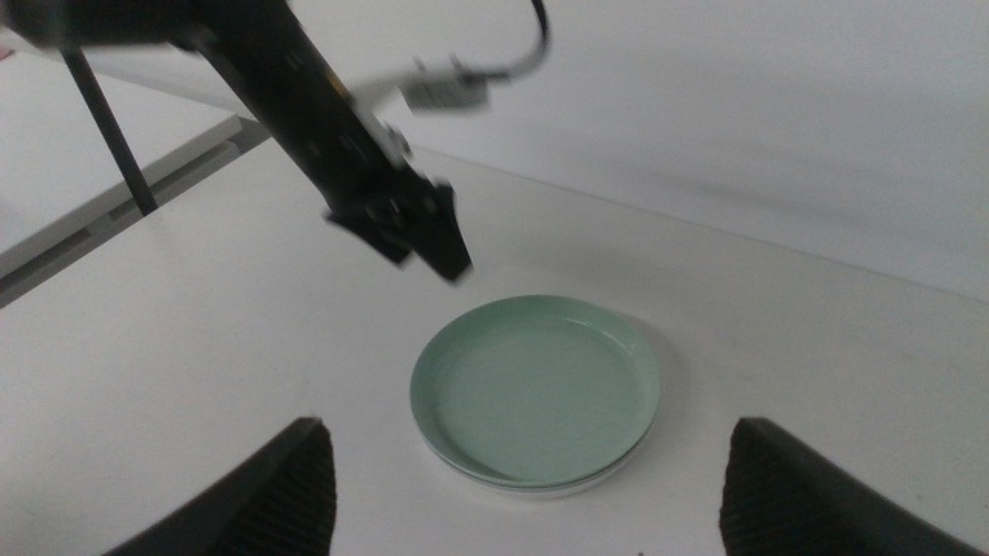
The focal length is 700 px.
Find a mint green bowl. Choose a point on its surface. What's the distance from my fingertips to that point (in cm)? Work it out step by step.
Where the fingertips would meet: at (527, 470), depth ≈ 11.9 cm
Mint green bowl: at (533, 391), depth ≈ 54.2 cm
Forward = object depth − fingertip depth = 54.2 − 11.9 = 42.3 cm
Right of the fingertips ≈ 3.1 cm
Down from the fingertips ≈ 5.3 cm
Distance = √(forward² + right² + down²) = √(42.3² + 3.1² + 5.3²) = 42.7 cm
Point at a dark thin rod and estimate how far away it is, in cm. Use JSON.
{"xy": [139, 184], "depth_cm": 79.3}
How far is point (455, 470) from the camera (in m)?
0.487
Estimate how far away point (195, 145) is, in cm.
94.4
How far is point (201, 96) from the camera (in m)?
1.039
